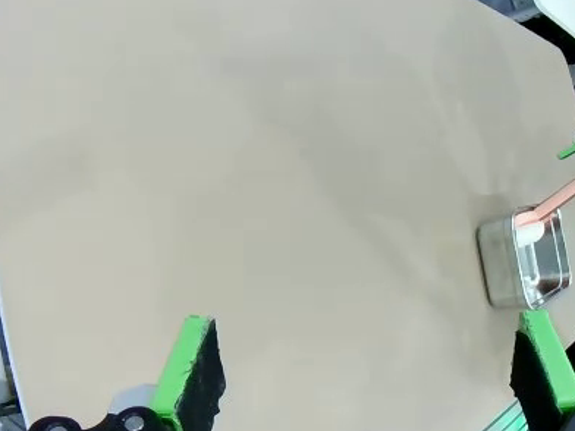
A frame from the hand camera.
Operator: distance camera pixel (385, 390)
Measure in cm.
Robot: 45.9 cm
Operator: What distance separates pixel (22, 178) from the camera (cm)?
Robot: 28.6 cm
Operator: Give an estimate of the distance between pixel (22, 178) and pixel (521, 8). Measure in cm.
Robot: 141.5 cm
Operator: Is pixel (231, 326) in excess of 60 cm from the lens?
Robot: no
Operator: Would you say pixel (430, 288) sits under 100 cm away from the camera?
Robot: yes
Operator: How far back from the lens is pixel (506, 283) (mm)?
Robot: 587 mm
